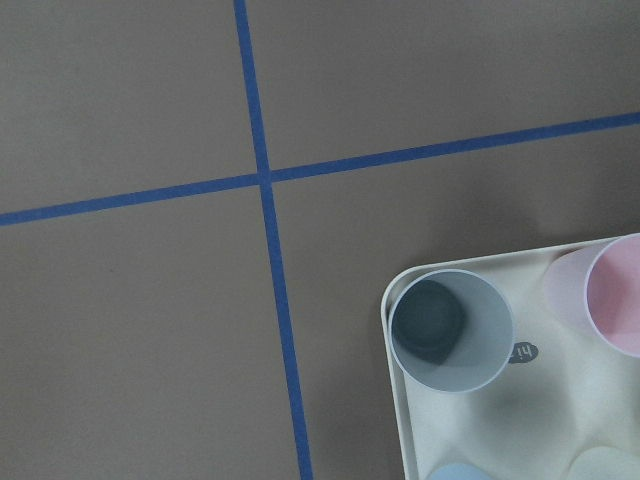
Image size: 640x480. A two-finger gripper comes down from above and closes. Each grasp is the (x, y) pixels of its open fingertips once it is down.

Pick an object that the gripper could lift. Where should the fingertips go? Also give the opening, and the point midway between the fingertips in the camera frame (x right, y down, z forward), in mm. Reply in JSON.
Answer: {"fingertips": [[376, 299], [492, 278]], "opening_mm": 86, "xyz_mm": [83, 33, 338]}

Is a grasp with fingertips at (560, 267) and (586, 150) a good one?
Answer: No

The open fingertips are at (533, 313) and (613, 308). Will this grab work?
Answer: Yes

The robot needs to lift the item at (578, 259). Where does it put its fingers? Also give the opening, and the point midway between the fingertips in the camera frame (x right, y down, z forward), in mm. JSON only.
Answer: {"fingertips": [[558, 337], [594, 221]], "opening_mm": 86, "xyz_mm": [179, 26, 326]}

